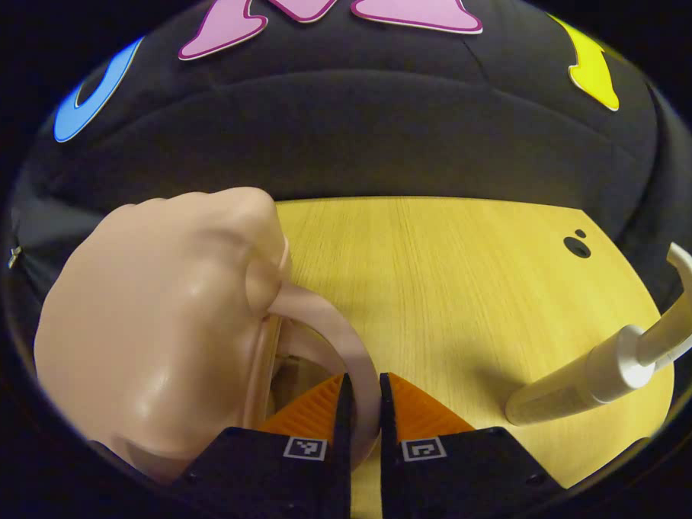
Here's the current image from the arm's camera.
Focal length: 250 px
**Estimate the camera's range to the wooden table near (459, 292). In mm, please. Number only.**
259

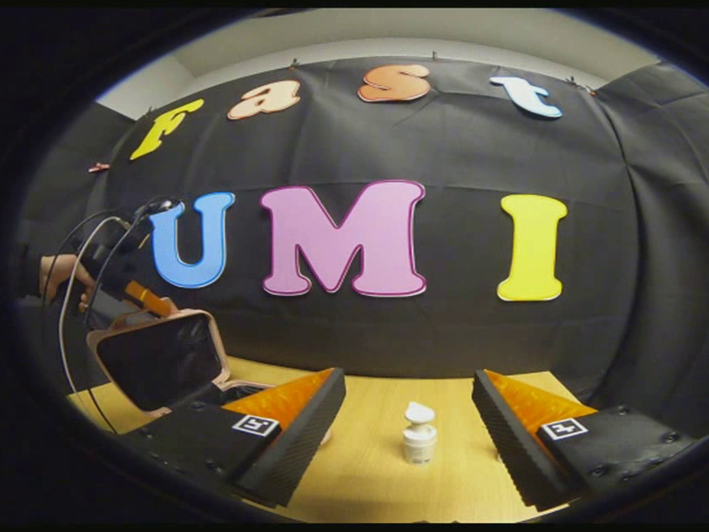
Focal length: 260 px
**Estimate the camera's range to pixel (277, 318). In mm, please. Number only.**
627

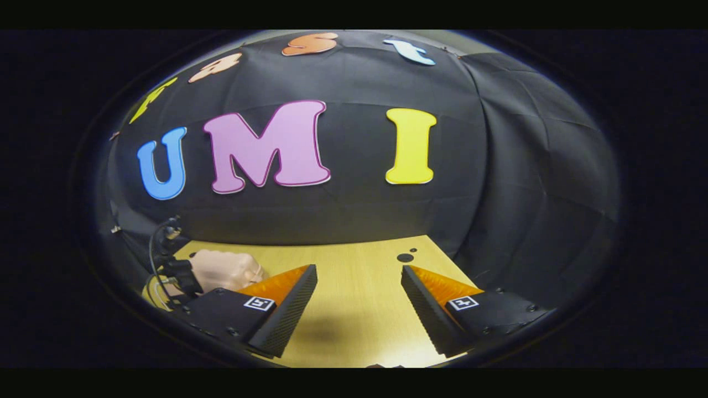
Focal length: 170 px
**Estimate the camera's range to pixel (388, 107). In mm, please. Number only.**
356

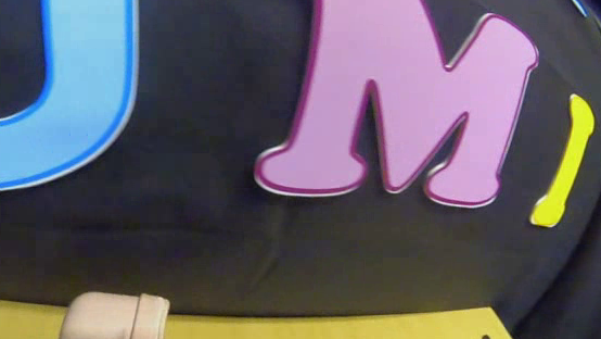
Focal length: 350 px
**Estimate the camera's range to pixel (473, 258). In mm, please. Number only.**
559

